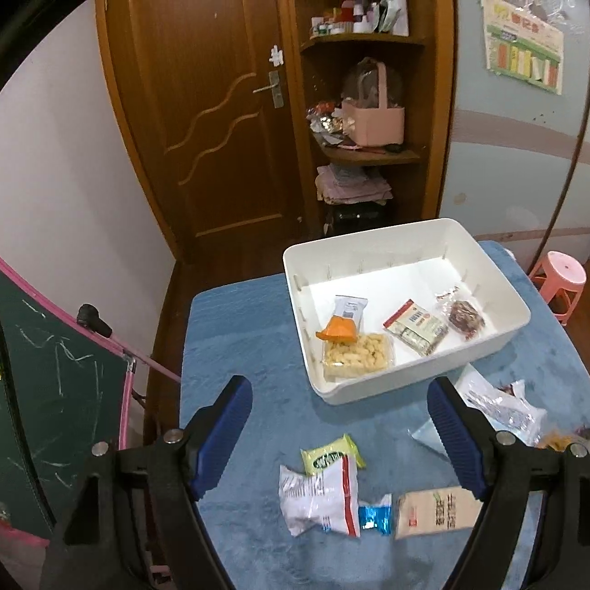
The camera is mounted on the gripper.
Please report the distance between the lens and the counter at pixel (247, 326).
1: 2728 mm 2: 809 mm 3: 1485 mm 4: 440 mm
Answer: 4
Grasp planning: width of the red-edged wafer pack at pixel (415, 326)?
1: 82 mm 2: 159 mm 3: 42 mm 4: 310 mm
Answer: 1
Looking at this photo, what's the depth of the beige bar pack at pixel (433, 510)?
1: 67 mm 2: 128 mm 3: 463 mm 4: 243 mm
Answer: 4
